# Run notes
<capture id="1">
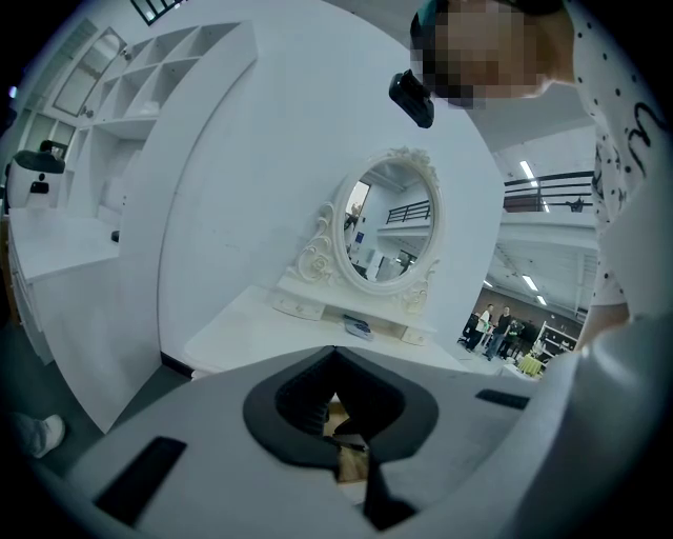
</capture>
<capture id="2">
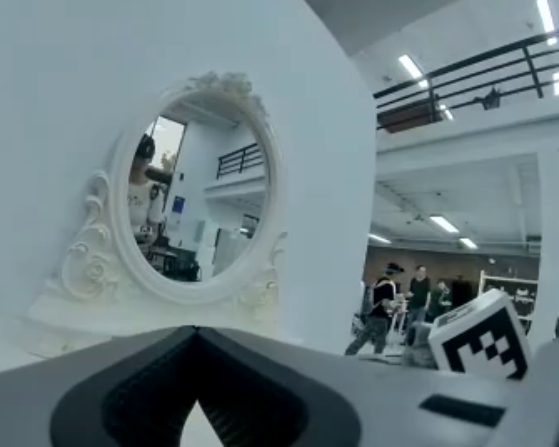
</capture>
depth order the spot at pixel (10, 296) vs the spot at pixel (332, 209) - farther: The spot at pixel (332, 209).
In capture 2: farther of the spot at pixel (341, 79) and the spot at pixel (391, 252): The spot at pixel (391, 252).
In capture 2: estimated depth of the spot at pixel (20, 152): 38.2 cm.
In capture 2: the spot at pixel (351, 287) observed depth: 119.3 cm.
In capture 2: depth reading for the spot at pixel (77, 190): 48.3 cm.
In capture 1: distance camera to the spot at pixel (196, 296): 59.8 cm.
